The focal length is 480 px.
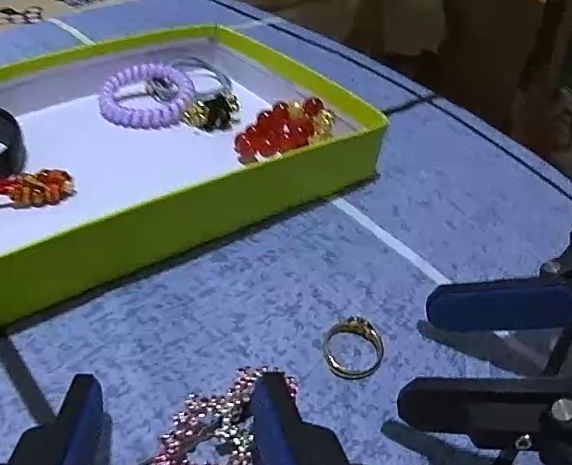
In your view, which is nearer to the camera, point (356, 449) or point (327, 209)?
point (356, 449)

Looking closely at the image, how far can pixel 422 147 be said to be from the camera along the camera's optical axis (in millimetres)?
280

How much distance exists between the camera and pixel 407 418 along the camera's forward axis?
0.128 m

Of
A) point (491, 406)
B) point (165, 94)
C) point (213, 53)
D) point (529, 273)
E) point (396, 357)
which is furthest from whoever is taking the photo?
point (213, 53)

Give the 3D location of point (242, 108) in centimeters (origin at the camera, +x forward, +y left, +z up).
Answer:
(27.6, 2.4, 7.4)

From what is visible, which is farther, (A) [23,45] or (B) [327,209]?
(A) [23,45]

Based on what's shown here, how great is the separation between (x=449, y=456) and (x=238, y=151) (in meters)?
0.163

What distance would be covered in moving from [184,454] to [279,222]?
0.110 meters

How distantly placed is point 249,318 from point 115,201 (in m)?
0.080

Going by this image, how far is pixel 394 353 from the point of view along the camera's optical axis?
0.166m

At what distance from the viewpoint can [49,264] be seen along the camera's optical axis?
136 mm

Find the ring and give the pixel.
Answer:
(352, 346)

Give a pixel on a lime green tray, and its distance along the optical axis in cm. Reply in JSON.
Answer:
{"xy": [67, 264], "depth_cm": 14.1}

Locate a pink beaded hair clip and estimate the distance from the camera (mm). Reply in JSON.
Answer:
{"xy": [222, 432], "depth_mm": 124}

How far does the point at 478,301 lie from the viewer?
0.156m

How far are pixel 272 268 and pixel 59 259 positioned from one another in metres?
0.081

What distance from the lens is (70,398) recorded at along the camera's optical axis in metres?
0.097

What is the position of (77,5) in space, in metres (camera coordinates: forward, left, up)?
(0.625, 0.300, 0.359)

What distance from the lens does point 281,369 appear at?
15.2 centimetres

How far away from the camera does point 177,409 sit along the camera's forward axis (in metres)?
0.132
